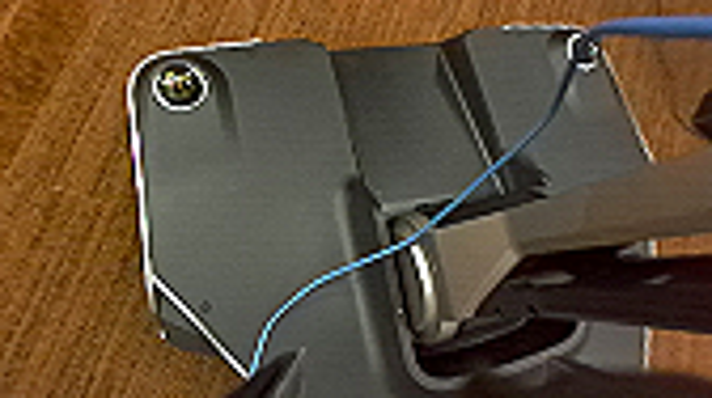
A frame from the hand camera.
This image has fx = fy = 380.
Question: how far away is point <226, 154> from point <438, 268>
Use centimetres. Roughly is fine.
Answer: about 25 centimetres

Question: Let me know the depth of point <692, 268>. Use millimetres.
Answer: about 214 millimetres

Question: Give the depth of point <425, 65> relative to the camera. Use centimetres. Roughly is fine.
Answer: about 53 centimetres

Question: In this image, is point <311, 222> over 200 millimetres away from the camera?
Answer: yes

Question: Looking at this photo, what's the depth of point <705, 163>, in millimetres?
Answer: about 172 millimetres

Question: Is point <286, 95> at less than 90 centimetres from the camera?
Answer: yes

